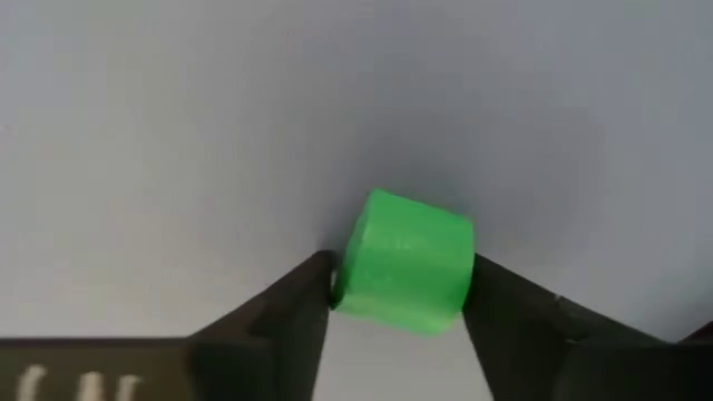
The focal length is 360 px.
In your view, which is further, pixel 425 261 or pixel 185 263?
pixel 185 263

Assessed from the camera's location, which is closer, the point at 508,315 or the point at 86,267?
the point at 508,315

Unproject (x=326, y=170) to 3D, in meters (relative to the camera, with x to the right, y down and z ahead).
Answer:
(-0.008, -0.009, 0.098)

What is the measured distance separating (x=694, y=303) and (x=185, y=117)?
6.50 inches

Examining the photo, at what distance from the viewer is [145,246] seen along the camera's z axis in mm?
113

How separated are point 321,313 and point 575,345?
0.054 meters

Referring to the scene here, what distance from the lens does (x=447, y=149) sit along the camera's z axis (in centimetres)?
9.4

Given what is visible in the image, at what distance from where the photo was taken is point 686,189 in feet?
0.319

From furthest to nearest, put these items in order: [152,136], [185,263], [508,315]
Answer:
[185,263] → [152,136] → [508,315]

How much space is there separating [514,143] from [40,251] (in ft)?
0.486

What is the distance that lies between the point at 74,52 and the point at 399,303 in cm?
10.0

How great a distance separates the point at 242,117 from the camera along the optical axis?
9.2 centimetres

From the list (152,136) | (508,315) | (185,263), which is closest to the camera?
(508,315)

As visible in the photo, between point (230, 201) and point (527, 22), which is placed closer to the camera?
point (527, 22)

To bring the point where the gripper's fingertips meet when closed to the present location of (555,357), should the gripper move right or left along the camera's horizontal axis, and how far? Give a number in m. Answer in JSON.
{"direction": "right", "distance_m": 0.023}

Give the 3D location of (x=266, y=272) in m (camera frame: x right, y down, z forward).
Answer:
(-0.029, 0.023, 0.116)

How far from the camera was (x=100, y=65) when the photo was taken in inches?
3.42

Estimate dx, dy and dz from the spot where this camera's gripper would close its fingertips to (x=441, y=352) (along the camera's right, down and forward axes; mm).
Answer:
(20, 37, 23)

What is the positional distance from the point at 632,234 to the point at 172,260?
14.1 cm

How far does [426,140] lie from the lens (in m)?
0.093

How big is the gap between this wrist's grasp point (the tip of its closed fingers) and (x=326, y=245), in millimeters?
21

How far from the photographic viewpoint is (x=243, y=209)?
105 millimetres

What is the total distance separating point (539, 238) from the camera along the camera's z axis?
10.6 cm

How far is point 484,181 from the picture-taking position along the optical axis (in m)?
0.098

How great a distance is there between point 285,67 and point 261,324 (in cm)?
5.8

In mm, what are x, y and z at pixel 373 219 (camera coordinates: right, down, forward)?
(4, 4, 90)

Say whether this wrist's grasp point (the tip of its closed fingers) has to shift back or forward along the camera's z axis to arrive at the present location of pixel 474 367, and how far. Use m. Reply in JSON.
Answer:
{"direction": "forward", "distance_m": 0.026}
